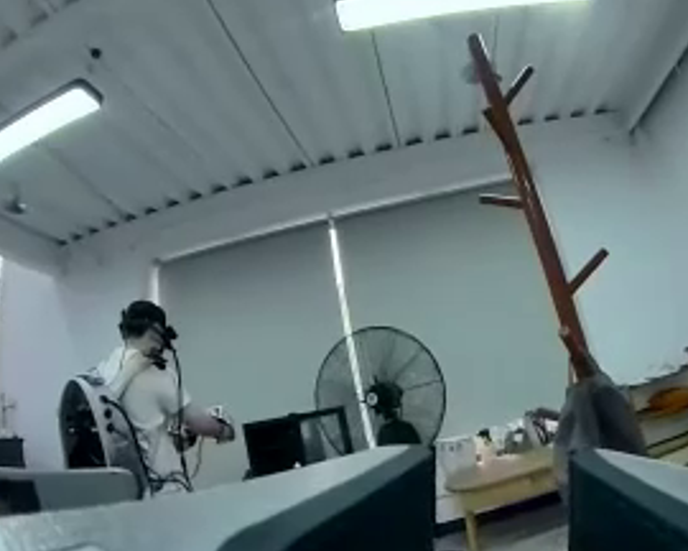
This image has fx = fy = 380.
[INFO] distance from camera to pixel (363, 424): 2.81 m.
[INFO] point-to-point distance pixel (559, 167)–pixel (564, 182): 0.14 m.
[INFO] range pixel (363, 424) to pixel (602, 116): 3.20 m.
